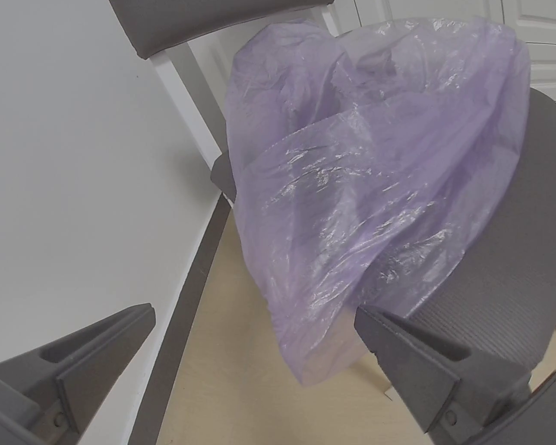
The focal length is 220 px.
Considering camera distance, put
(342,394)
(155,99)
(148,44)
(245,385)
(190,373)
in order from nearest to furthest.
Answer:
1. (148,44)
2. (342,394)
3. (245,385)
4. (190,373)
5. (155,99)

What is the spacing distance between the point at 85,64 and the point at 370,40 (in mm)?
623

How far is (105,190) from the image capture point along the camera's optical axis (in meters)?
0.418

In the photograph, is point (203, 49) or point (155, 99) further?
point (155, 99)

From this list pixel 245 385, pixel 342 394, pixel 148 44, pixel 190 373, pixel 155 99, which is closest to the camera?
pixel 148 44

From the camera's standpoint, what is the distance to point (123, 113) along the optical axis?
46.7 centimetres

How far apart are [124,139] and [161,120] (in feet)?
0.585

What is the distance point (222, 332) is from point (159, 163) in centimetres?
52.4

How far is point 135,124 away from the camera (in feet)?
1.673

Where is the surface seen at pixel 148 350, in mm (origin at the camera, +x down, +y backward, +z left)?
(326, -461, 309)

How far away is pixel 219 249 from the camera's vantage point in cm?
81.7

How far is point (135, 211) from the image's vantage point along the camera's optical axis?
1.637ft

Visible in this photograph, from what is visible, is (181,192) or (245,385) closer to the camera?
(245,385)

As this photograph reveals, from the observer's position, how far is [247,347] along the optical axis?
1.759 feet

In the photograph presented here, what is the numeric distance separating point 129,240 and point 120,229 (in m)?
0.036

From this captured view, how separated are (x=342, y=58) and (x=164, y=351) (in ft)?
2.262

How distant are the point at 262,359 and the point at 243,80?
56.8cm

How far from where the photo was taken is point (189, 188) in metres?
0.718

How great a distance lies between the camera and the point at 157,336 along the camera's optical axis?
0.494 metres

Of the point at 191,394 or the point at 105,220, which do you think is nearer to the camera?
the point at 105,220

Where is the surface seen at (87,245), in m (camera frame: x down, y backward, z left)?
(0.057, -0.367, 0.389)

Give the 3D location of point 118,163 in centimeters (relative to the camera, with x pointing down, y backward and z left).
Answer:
(-13.8, -45.4, 39.2)

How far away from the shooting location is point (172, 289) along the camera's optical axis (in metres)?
0.584
